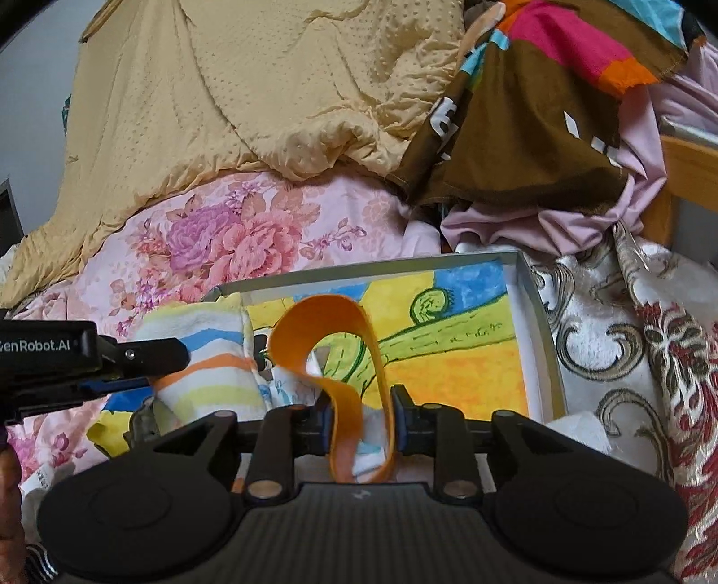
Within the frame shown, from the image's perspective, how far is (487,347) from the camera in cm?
23.4

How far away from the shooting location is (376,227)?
0.441 meters

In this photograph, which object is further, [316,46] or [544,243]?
[316,46]

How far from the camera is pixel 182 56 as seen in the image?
1.799 feet

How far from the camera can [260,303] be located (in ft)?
1.216

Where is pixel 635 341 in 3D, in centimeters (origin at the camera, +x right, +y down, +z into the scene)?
(15.8, 1.7, 14.6)

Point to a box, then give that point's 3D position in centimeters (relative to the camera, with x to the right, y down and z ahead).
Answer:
[540,309], at (12.0, -0.2, 20.4)

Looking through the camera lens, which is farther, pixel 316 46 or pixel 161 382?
pixel 316 46

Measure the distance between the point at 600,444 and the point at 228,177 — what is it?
0.599 metres

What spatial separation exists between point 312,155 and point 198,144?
271 mm

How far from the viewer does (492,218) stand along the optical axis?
0.300 metres

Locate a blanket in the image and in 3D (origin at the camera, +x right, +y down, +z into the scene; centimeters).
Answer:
[251,99], at (-22.4, -42.7, 54.4)

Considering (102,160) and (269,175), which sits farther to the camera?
(102,160)

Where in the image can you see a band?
[341,341]

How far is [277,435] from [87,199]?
0.887 m

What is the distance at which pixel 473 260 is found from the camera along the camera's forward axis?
290mm

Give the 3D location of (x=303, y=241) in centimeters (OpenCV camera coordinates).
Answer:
(-8.3, -9.6, 44.4)

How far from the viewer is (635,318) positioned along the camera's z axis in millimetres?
154

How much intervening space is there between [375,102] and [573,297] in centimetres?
49.8

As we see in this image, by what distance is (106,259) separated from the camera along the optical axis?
45.7cm
